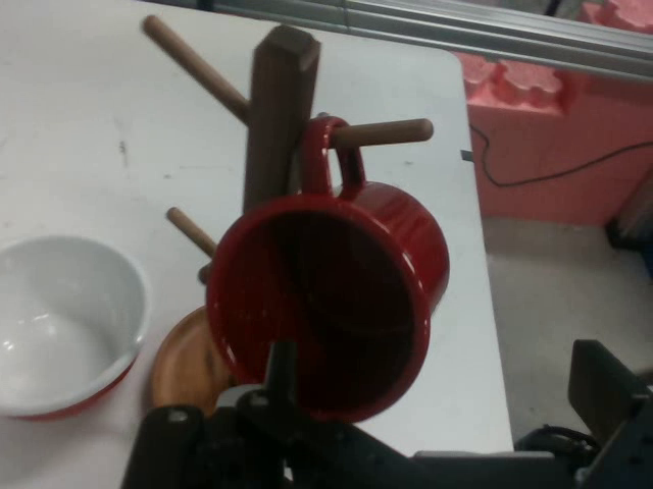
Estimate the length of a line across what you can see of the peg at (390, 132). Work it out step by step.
Real size ~ 4.4 cm
Edge pixels: (332, 137), (433, 129)
Size in pixels = sqrt((433 - 332)**2 + (137 - 129)**2) = 101 px
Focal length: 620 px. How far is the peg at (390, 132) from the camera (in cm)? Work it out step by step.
Distance = focal length * real size / size in pixels = 620 * 4.4 / 101 = 27.0 cm
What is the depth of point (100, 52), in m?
0.748
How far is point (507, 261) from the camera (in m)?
1.395
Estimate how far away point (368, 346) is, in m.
0.317
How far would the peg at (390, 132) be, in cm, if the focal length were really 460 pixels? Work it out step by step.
Distance = focal length * real size / size in pixels = 460 * 4.4 / 101 = 20.0 cm
